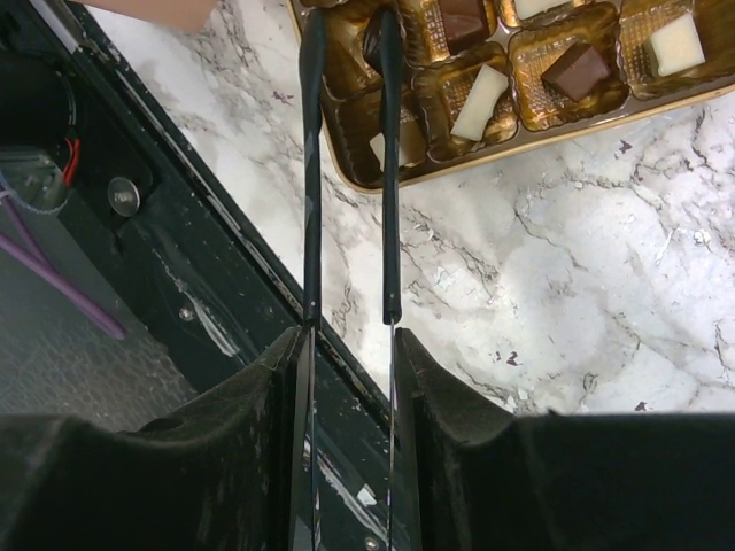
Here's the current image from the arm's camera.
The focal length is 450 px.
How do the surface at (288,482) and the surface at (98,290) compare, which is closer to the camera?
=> The surface at (288,482).
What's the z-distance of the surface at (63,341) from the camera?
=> Approximately 16.6in.
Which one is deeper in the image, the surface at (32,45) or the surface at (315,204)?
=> The surface at (32,45).
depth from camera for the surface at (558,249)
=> Approximately 10.1in.
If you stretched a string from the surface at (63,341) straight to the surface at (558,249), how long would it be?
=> Approximately 17.2in.
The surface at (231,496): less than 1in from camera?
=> No.
